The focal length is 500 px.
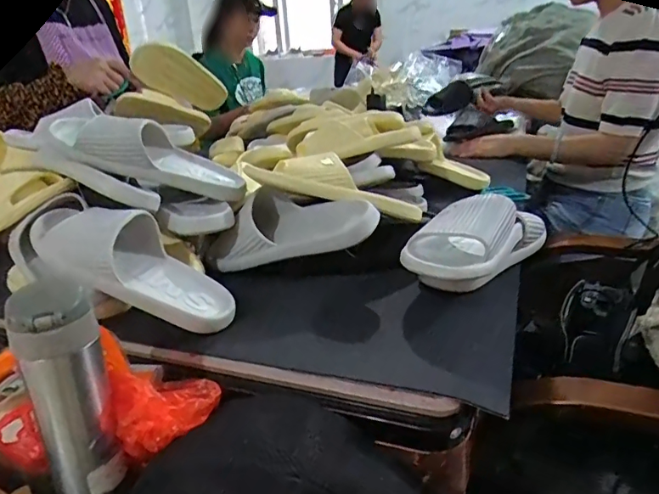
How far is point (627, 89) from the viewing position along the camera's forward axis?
51.43 inches

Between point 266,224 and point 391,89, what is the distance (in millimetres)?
1508

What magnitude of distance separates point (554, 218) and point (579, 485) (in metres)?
0.765

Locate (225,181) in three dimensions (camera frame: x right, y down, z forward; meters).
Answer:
(-0.152, -0.096, 0.736)

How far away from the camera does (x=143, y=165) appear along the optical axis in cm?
67.3

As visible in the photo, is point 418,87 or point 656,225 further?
point 418,87

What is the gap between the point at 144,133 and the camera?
0.675m

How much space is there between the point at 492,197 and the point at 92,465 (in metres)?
0.515

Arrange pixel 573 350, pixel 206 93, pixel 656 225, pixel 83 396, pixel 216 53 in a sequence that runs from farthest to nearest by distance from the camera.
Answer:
pixel 216 53 > pixel 656 225 > pixel 206 93 > pixel 573 350 > pixel 83 396

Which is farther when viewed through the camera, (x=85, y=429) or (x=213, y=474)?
(x=85, y=429)

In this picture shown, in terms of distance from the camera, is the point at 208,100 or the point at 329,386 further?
the point at 208,100

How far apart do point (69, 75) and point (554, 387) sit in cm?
112.0

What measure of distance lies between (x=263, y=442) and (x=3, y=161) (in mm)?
701

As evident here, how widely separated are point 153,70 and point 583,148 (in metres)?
1.078

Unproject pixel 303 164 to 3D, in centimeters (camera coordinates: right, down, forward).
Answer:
(-3.7, -11.7, 70.8)

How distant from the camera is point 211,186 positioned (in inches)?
27.82

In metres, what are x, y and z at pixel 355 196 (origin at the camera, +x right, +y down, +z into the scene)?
(0.035, -0.069, 0.685)

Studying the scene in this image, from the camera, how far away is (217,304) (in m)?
0.602

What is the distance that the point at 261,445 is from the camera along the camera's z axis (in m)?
0.430

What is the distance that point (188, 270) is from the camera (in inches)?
24.89

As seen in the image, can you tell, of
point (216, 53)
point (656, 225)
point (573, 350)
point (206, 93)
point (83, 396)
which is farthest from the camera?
point (216, 53)

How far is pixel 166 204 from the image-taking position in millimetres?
705

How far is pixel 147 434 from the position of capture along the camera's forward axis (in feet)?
1.517
